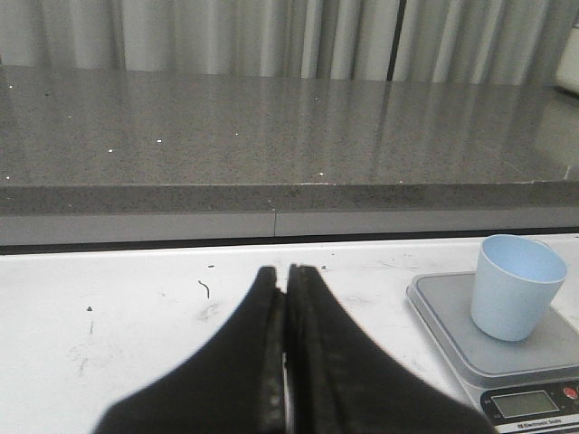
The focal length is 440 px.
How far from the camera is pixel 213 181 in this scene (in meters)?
0.574

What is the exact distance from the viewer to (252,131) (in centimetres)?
75.9

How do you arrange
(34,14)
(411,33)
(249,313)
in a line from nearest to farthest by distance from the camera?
(249,313) < (34,14) < (411,33)

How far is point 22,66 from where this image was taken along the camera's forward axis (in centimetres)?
107.2

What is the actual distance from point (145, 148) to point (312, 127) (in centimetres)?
29.8

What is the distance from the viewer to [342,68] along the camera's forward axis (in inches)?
46.90

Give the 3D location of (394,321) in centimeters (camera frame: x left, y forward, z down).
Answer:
(-11.7, 49.8, 13.9)

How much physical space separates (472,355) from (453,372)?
3.4 centimetres

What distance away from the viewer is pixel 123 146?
660 mm

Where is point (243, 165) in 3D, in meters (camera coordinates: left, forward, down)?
(0.066, 0.625, -0.044)

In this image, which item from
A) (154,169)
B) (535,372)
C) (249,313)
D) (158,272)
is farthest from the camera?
(154,169)

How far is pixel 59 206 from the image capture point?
545mm

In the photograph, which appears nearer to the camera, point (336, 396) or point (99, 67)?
point (336, 396)

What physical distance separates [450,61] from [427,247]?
2.568 feet

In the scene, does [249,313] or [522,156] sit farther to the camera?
[522,156]

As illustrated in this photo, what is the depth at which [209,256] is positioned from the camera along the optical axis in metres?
0.587

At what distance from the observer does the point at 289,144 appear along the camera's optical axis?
2.350ft

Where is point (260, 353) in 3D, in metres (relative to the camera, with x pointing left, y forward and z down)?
(0.005, 0.075, 0.026)

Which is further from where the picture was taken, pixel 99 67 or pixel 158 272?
pixel 99 67

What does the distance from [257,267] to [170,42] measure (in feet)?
2.516

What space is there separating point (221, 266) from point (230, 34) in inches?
29.48

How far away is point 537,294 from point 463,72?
3.338 ft

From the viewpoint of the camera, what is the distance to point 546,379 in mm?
409
